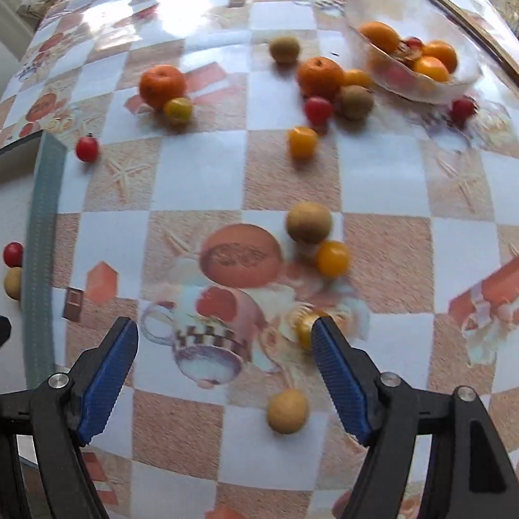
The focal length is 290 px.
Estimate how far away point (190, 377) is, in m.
0.17
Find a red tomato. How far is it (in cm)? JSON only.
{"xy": [86, 148], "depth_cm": 21.5}
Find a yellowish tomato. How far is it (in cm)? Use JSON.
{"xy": [178, 110], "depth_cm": 19.9}
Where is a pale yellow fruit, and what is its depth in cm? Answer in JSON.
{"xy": [288, 411], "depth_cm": 13.8}
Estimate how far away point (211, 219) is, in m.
0.19
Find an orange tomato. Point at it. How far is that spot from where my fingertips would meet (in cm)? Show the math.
Where the fingertips would meet: at (225, 327), depth ≈ 12.9 cm
Orange tomato: at (333, 258), depth ≈ 15.5 cm
Ahead = object depth - fingertip depth = 15.5 - 12.9 = 2.6 cm
Right of the fingertips ≈ 6.0 cm
Down from the fingertips ≈ -3.0 cm
Total distance = √(ahead² + right² + down²) = √(2.6² + 6.0² + (-3.0)²) = 7.2 cm
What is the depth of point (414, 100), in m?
0.18
